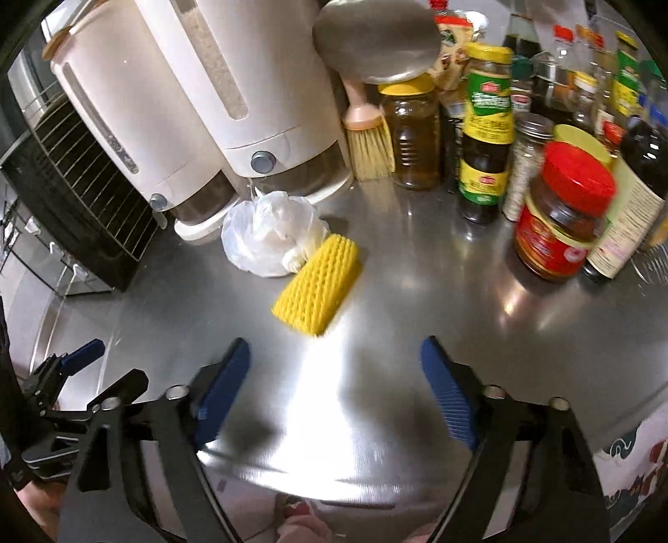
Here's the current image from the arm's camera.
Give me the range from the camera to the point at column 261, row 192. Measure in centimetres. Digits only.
29.8
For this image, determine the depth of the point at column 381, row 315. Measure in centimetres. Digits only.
21.8
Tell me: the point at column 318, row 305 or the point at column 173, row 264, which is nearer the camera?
point at column 318, row 305
